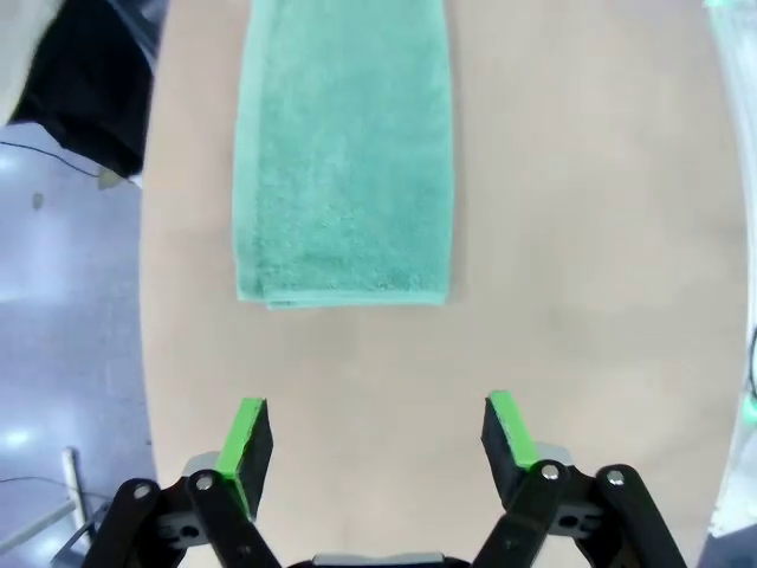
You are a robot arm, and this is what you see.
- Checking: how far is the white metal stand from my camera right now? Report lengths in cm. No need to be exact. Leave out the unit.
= 139
